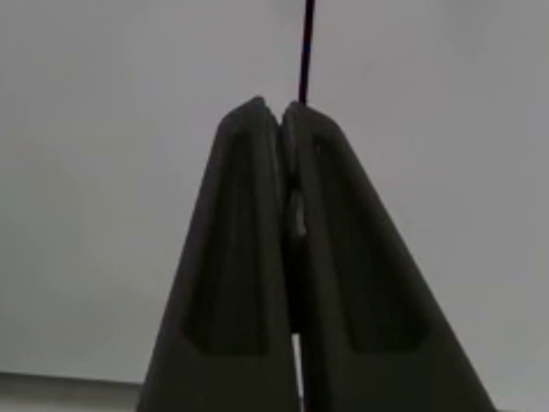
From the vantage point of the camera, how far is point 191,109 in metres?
0.396

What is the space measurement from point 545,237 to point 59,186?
0.293 metres

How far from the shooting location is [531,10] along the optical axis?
1.102ft

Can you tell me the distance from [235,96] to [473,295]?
0.738 feet

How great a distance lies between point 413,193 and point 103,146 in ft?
0.587

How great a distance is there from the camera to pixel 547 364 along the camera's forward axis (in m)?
0.573

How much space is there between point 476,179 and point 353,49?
0.375 ft

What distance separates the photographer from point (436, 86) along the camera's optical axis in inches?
14.68

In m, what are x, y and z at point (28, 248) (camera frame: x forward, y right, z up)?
(0.504, -0.168, -0.030)

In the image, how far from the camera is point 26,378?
738 millimetres

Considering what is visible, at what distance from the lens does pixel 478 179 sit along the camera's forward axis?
42.2 centimetres

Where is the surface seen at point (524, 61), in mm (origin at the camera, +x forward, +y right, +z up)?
(359, 117, 69)

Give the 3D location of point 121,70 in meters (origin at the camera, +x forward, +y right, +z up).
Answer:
(0.377, -0.079, 0.069)

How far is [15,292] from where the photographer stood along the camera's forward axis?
0.547 m

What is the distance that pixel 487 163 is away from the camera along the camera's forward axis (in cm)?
41.2

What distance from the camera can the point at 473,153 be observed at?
0.408 metres

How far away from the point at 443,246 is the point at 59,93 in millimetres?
247

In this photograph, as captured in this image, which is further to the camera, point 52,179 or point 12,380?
point 12,380

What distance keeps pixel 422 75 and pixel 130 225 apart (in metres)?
0.211
